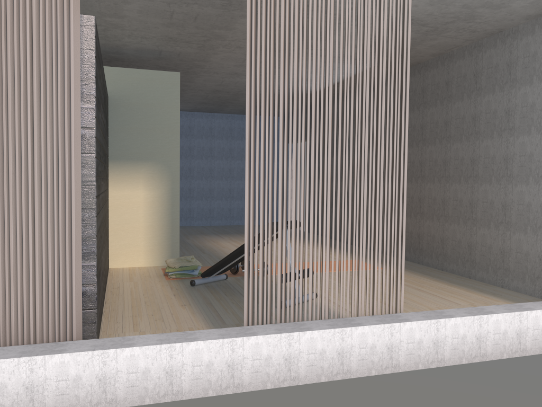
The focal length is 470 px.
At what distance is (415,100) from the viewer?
657 cm

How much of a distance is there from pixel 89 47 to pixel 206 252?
185 inches

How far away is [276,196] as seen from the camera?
2830mm

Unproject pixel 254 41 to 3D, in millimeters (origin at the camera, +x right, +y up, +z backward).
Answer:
(-95, 955, -2764)

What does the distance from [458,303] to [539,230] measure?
3.75 feet

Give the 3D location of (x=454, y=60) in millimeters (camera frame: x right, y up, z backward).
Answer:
(2267, 1770, -5803)

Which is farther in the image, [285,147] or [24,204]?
[285,147]

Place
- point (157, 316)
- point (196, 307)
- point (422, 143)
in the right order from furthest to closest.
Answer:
point (422, 143)
point (196, 307)
point (157, 316)

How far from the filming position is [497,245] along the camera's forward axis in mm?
5148

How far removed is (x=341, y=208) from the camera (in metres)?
8.81

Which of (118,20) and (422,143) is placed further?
(422,143)

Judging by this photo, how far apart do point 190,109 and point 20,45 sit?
8791 mm

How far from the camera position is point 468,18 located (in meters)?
4.69

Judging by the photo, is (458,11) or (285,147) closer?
(285,147)

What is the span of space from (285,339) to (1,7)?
7.49 ft

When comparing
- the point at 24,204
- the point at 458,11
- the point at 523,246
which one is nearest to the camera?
the point at 24,204

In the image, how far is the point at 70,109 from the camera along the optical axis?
2.49 meters

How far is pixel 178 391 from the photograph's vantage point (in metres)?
2.50

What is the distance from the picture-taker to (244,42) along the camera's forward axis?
560 cm

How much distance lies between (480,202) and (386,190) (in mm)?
2852

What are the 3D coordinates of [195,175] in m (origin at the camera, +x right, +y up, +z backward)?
(-1.85, 0.69, -11.45)

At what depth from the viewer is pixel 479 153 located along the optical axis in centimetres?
540

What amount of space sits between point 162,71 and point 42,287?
4118 mm
